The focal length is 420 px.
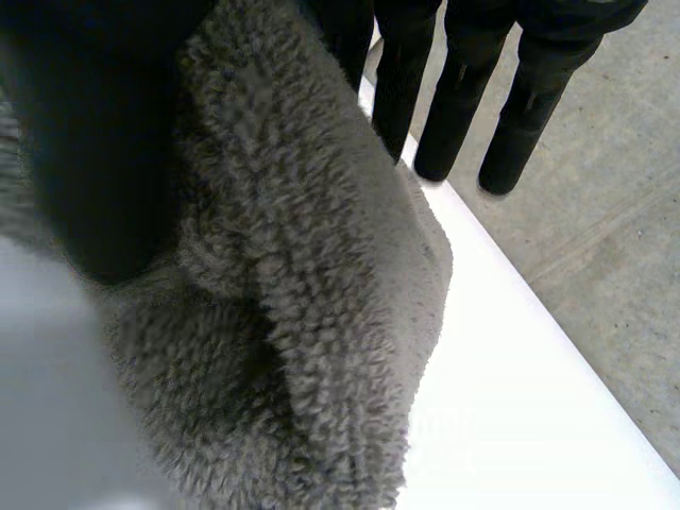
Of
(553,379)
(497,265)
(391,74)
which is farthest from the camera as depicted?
(497,265)

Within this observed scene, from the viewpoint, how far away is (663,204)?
20.63 inches

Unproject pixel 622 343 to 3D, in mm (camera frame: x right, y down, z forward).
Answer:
(364, 117, 528)

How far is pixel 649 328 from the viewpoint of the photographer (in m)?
0.51

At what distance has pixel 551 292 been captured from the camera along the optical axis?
58.8 cm

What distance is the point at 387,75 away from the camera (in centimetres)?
13.8

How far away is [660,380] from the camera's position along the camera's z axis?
49.8cm

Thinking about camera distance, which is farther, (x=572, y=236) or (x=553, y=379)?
(x=572, y=236)

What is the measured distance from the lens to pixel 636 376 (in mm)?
512

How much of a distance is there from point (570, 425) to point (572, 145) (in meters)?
0.45

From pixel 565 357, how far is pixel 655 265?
19.0 cm

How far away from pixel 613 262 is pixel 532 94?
533mm

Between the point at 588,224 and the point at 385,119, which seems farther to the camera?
the point at 588,224

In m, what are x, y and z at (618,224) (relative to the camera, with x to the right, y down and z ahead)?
(0.375, -0.036, 0.550)

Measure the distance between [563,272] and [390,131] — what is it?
1.742 ft

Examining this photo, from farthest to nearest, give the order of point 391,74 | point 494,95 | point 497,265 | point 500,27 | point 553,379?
point 494,95, point 497,265, point 553,379, point 391,74, point 500,27

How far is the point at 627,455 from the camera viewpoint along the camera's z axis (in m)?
0.37

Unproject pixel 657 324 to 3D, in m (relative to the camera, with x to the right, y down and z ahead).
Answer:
(0.394, 0.090, 0.509)

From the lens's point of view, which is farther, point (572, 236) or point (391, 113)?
point (572, 236)

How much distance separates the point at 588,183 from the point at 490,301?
33.1 centimetres

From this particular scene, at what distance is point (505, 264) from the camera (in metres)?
0.58

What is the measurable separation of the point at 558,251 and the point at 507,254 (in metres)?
0.07

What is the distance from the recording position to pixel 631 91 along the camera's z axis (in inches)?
22.28
